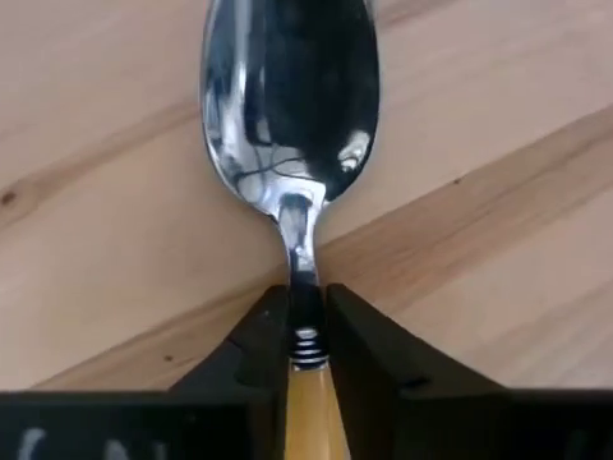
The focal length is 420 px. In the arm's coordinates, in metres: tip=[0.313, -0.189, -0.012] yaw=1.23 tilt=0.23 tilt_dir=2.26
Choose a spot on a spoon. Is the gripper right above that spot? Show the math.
Spoon: at (290, 90)
Where the gripper would land: (306, 306)
Offset right in the image ≈ -0.007 m
Offset up in the image ≈ 0.053 m
Image right, in the arm's axes = (cos(yaw), sin(yaw)) = (cos(1.23), sin(1.23)) = (0.334, 0.942)
Image up, in the arm's axes = (-sin(yaw), cos(yaw)) = (-0.942, 0.334)
Move = offset right × image right + offset up × image up = -0.007 × (0.334, 0.942) + 0.053 × (-0.942, 0.334) = (-0.052, 0.011) m
Target = tip + move = (0.313, -0.189) + (-0.052, 0.011) = (0.261, -0.178) m
Distance to move = √((-0.052)² + 0.011²) = 0.053 m
Lined up (within 0.02 m)? 0.053 ≥ 0.02, so no
